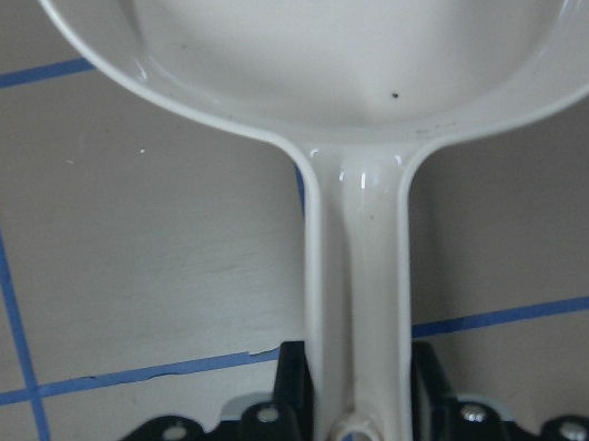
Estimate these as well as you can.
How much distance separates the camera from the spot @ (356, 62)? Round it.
0.22 m
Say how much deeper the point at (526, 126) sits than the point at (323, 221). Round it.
0.22 m
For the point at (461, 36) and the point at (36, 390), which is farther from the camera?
the point at (36, 390)
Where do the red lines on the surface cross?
The lines are blue, and they cross at the lower left.
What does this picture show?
A black gripper holds a glossy white spoon-like object by its handle above a grey surface marked with lines.
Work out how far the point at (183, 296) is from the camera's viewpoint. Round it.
0.39 m
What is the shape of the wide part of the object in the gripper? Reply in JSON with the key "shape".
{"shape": "rounded, shallow bowl"}
